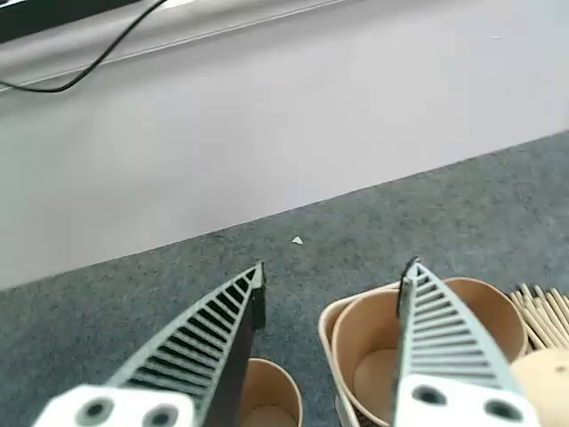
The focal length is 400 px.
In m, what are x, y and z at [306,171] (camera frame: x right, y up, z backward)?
(0.025, 0.048, -0.455)

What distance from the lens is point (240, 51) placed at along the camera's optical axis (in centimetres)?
33.8

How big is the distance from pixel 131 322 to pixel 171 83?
0.812 feet

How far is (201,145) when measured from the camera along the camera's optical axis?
396mm

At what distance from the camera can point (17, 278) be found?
469mm

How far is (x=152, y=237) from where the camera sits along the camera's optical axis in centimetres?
47.1

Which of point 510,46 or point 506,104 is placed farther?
point 506,104

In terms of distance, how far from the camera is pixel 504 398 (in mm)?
74

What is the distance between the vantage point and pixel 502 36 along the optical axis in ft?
1.281

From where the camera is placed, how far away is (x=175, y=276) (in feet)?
1.483

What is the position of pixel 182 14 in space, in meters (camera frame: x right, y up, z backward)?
(-0.073, 0.143, -0.290)

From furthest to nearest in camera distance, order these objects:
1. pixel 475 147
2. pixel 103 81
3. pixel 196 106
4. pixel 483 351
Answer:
pixel 475 147
pixel 196 106
pixel 103 81
pixel 483 351

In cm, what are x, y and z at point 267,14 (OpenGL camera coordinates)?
(-1.3, 15.2, -30.9)

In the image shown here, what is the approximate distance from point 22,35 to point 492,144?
491 mm

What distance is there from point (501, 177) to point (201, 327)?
0.472 m

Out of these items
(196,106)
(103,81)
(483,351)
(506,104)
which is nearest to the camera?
(483,351)

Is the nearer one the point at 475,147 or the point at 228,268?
the point at 228,268

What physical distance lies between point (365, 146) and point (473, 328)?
372 millimetres

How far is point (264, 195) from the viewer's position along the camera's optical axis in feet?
1.527

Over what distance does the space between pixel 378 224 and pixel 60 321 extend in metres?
0.366

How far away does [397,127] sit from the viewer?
0.441m

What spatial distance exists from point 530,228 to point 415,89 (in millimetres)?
191

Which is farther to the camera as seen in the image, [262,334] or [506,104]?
[506,104]
